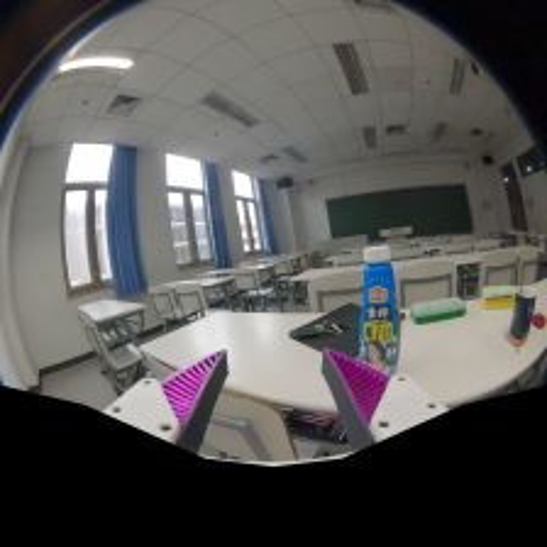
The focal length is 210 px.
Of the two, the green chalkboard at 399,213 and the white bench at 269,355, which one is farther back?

the green chalkboard

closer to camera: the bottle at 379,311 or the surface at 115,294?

the bottle at 379,311

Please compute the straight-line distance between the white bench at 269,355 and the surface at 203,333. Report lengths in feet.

0.9ft

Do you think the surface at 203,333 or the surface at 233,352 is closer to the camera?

the surface at 233,352

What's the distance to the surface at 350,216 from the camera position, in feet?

19.0ft

